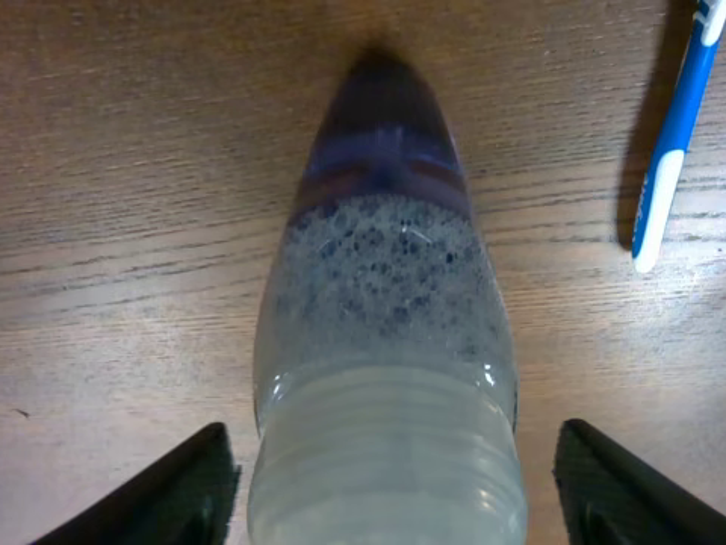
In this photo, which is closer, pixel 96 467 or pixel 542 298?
pixel 542 298

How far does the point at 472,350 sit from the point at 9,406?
0.264 metres

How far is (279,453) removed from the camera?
0.070 metres

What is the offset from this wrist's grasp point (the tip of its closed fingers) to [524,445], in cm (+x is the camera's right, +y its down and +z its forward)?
(7.8, 5.6, 15.5)

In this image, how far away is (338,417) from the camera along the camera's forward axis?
0.069 meters

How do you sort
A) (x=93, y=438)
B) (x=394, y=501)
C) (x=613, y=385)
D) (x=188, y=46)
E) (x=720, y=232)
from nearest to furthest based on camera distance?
(x=394, y=501) → (x=188, y=46) → (x=720, y=232) → (x=613, y=385) → (x=93, y=438)

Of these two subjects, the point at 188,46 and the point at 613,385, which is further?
the point at 613,385

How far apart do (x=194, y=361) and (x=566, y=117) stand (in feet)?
0.600

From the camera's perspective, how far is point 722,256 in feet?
0.594

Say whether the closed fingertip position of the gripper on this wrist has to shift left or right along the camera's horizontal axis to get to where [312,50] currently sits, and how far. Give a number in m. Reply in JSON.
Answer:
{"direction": "left", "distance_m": 0.022}

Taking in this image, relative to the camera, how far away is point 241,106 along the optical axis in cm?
16.2

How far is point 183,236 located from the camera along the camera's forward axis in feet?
0.625

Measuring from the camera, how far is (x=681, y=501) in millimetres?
59

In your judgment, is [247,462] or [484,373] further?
[247,462]

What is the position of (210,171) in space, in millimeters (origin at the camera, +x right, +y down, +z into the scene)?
(-52, -35, 175)

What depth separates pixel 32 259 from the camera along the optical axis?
200 mm

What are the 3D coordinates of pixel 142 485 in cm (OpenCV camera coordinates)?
(-3.1, 3.0, 7.1)

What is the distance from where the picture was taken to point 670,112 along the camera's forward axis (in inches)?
5.74

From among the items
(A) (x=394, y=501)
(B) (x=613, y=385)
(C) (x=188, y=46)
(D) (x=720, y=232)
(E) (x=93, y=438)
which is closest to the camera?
(A) (x=394, y=501)

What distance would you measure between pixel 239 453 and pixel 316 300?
0.215 metres

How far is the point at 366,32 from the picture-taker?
147 mm

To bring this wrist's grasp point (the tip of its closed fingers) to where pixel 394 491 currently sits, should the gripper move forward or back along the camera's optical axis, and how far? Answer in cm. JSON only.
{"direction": "back", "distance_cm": 3.3}

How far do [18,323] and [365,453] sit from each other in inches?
8.41

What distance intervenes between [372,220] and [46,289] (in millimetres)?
187

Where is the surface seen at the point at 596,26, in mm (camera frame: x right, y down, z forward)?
(70, -73, 141)

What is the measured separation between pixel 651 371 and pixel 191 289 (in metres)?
0.207

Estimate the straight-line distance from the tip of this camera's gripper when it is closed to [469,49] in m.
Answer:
0.117
